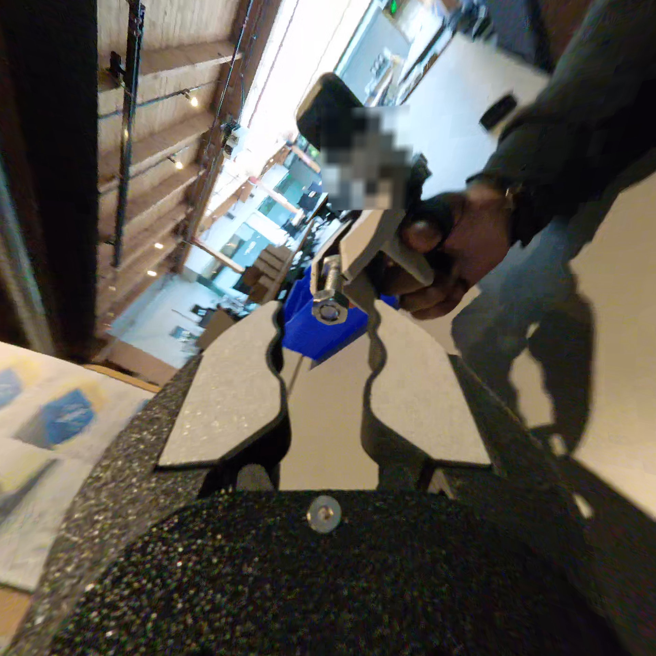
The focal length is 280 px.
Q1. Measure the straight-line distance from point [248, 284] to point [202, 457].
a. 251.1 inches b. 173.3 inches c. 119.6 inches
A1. c. 119.6 inches

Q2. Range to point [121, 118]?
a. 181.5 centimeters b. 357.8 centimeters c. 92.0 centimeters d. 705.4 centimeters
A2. b. 357.8 centimeters

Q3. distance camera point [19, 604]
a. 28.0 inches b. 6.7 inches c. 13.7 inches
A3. c. 13.7 inches

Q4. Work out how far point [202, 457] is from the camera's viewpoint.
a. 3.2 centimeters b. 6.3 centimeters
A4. b. 6.3 centimeters

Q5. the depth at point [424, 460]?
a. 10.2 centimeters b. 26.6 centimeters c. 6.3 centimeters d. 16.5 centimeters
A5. c. 6.3 centimeters

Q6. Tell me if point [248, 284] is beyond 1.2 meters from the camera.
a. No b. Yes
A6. b. Yes

